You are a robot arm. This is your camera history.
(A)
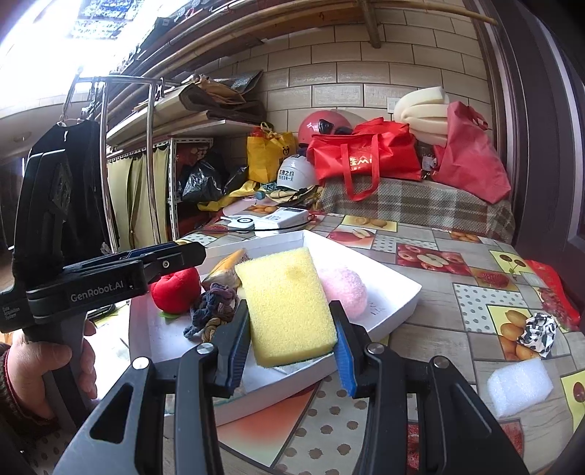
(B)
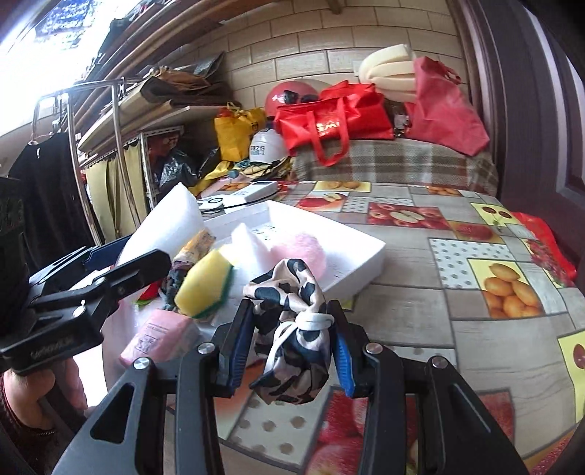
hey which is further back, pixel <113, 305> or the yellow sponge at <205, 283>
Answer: the yellow sponge at <205, 283>
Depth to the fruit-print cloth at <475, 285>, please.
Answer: 0.205 m
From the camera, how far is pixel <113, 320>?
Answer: 0.188 m
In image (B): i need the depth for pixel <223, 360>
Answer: 0.074 m
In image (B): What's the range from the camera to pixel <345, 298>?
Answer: 0.222 m
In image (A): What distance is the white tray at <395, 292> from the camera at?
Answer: 0.263 m
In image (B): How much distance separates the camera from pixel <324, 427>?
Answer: 0.115 m
